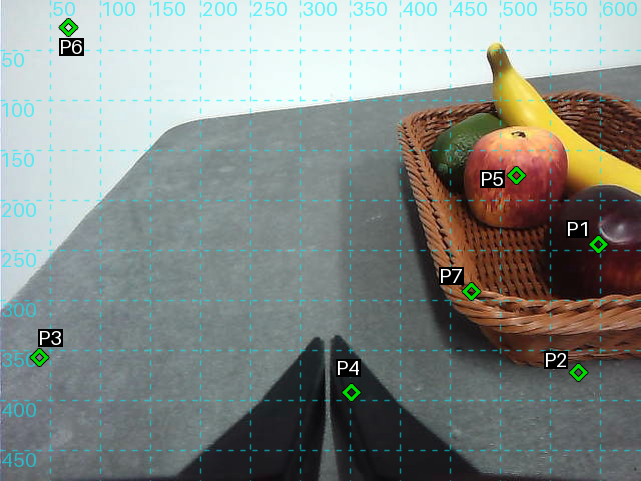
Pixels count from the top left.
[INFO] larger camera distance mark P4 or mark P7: Mark P7
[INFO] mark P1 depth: 230 mm
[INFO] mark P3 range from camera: 306 mm
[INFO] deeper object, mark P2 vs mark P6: Mark P6
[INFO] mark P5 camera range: 307 mm
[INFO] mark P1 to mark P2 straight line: 70 mm
